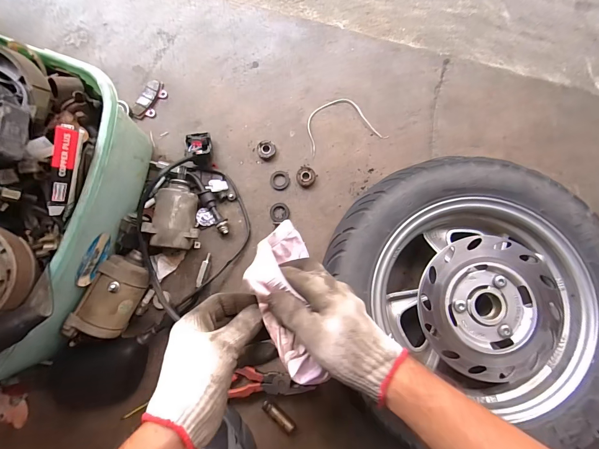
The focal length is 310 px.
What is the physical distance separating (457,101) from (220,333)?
1.727 ft

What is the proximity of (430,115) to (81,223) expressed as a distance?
0.543 metres

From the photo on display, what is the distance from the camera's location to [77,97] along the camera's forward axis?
1.225 feet

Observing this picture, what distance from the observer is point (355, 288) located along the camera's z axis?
39.1 centimetres

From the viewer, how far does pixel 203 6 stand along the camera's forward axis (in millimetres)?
579

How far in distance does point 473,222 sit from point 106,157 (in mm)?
485

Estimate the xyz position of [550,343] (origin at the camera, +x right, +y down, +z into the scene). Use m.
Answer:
(0.291, 0.138, 0.359)

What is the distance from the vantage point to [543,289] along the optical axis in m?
0.370

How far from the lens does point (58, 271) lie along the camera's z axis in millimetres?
353

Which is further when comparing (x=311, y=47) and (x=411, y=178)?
(x=311, y=47)

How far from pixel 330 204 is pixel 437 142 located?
21.2 centimetres

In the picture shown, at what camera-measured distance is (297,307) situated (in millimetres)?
283

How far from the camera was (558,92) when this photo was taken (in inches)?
20.94

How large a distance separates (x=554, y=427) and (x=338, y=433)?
27.1 cm

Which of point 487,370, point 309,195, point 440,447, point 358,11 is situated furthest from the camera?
point 358,11

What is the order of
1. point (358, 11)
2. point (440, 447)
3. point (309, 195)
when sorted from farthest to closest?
point (358, 11) → point (309, 195) → point (440, 447)

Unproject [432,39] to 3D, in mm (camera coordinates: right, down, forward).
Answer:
(242, -338, 566)

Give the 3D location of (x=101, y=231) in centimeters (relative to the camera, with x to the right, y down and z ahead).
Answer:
(-26.8, 1.0, 42.0)

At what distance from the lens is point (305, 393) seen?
0.470m

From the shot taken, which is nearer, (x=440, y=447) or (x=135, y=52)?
(x=440, y=447)

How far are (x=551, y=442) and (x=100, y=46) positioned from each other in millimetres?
898

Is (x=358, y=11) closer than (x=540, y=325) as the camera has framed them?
No

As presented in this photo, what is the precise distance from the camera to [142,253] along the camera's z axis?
460 millimetres
